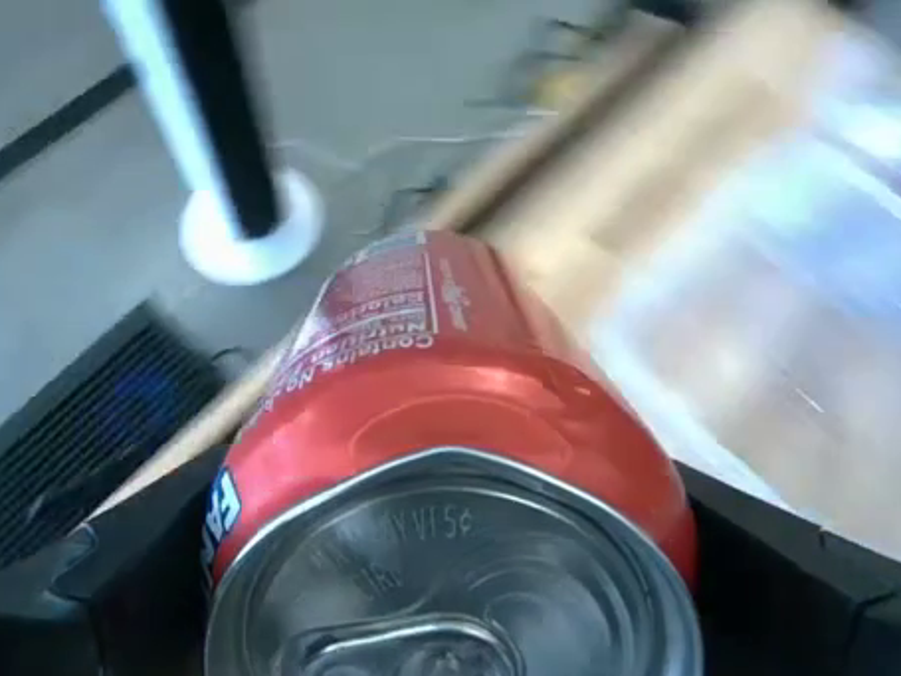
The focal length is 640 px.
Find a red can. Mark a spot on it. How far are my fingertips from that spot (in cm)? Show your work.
Where the fingertips would meet: at (433, 475), depth: about 11.0 cm
Red can: at (450, 456), depth: about 7.0 cm
Forward = object depth - fingertip depth = 7.0 - 11.0 = -4.0 cm
Right of the fingertips: about -0.2 cm
Down from the fingertips: about -0.9 cm
Total distance = sqrt(forward^2 + right^2 + down^2) = sqrt((-4.0)^2 + (-0.2)^2 + (-0.9)^2) = 4.1 cm
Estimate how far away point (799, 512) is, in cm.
43.1
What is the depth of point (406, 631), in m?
0.07
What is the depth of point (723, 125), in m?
0.47
